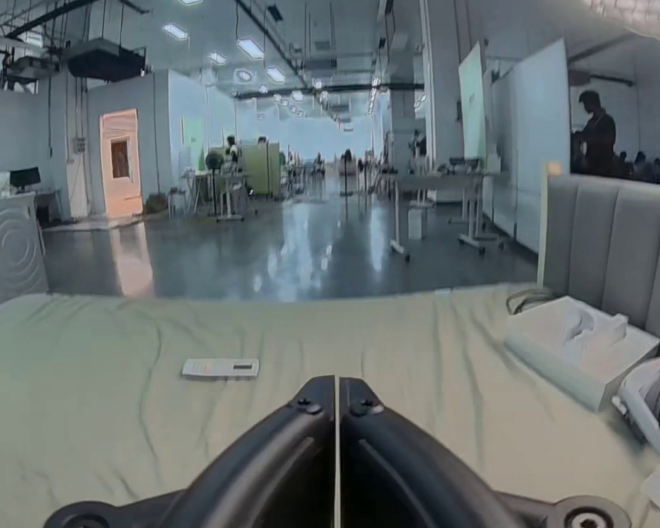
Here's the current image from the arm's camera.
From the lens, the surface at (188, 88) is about 657.5 centimeters away.
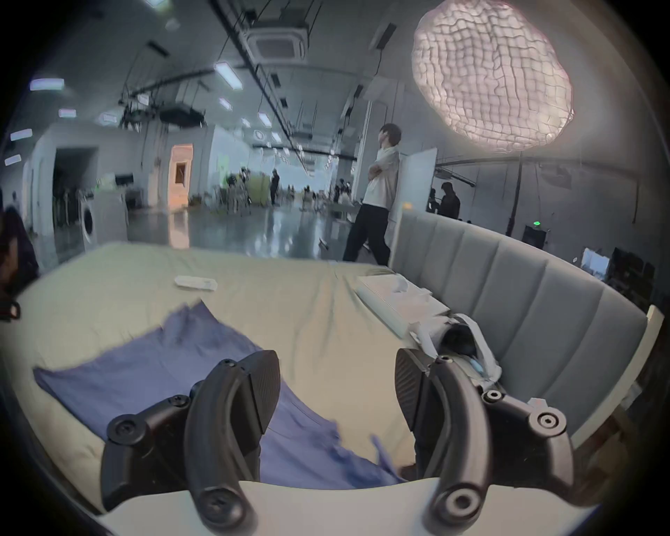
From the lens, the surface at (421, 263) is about 81.4 centimeters away.
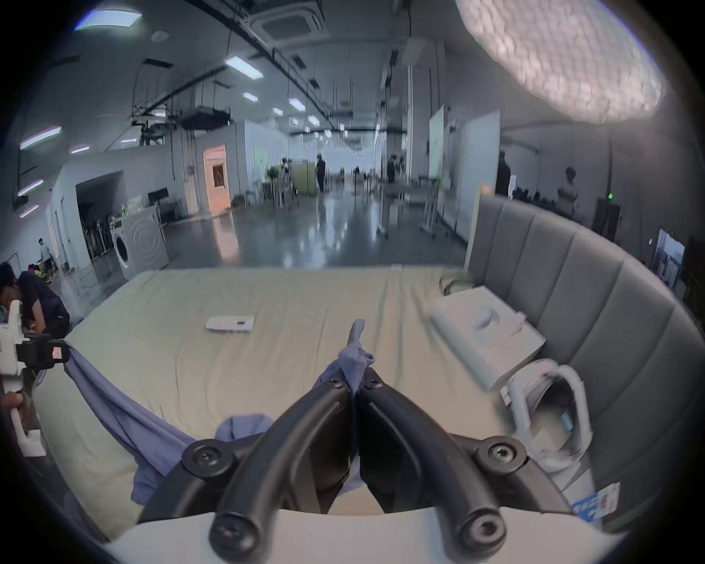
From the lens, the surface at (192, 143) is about 477.1 centimeters away.
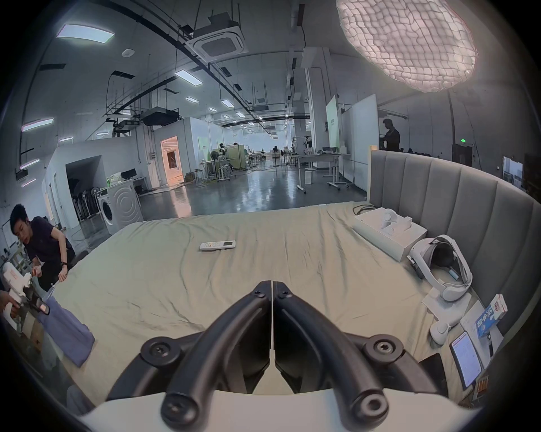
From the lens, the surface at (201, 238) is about 75.1 centimeters away.
